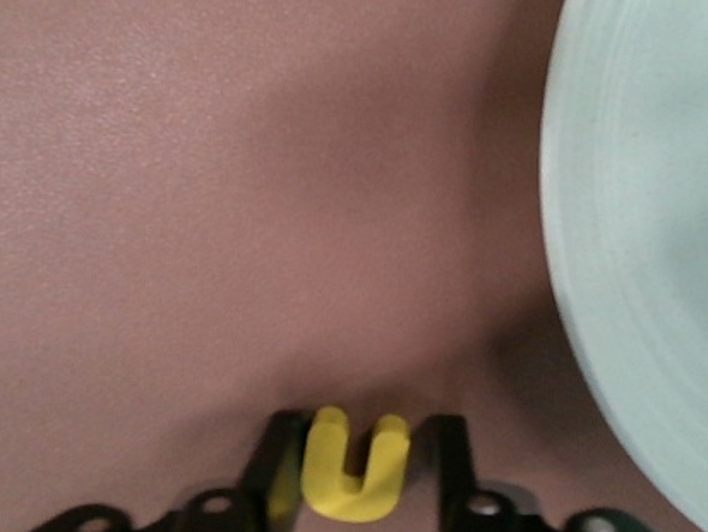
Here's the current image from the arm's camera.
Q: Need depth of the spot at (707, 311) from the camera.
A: Approx. 14.3 centimetres
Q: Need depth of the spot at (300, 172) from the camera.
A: Approx. 14.6 centimetres
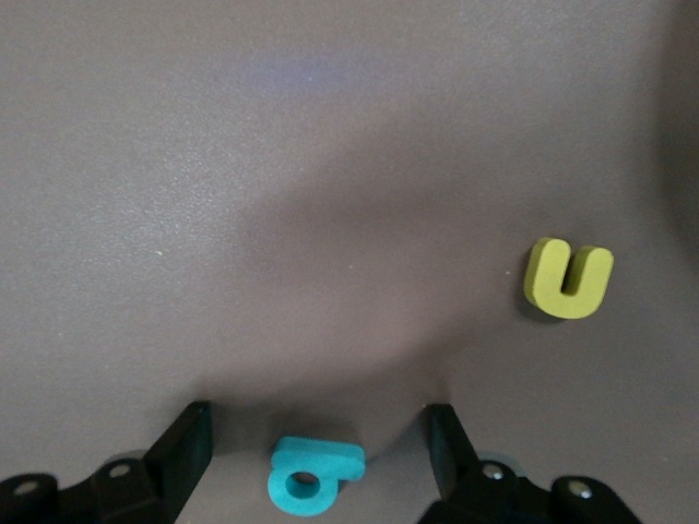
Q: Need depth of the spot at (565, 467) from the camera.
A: Approx. 15.0 centimetres
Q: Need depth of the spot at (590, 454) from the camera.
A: Approx. 14.9 centimetres
